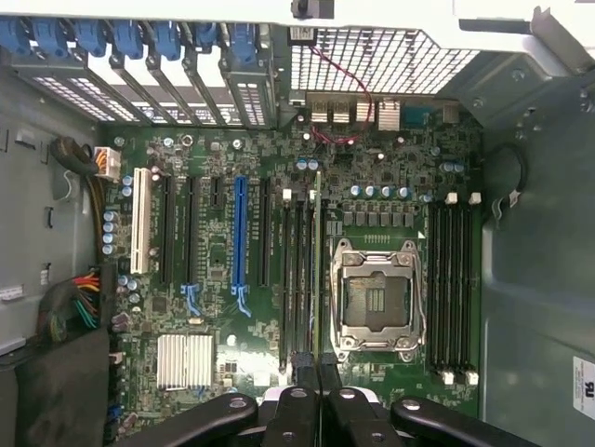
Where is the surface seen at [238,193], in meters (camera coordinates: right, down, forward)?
(-0.049, -0.029, 0.306)

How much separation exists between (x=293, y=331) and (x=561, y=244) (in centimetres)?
20.3

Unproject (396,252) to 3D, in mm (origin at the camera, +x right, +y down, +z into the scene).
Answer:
(85, 21, 312)

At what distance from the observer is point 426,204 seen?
1.038 feet

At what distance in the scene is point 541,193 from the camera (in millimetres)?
247

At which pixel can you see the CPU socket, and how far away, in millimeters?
[372, 300], 311 millimeters

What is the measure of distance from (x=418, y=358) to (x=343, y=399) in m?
0.243

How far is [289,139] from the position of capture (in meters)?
0.316

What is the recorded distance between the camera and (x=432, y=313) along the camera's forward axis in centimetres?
31.2

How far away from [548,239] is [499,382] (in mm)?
125

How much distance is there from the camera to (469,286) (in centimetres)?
31.3

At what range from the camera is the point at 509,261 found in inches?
11.22

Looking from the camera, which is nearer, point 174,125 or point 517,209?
point 517,209

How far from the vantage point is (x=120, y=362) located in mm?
305

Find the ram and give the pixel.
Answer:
(316, 262)

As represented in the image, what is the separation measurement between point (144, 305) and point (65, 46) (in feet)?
0.653

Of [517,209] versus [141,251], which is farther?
[141,251]

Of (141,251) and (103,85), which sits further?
(141,251)

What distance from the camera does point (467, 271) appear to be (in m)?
0.314
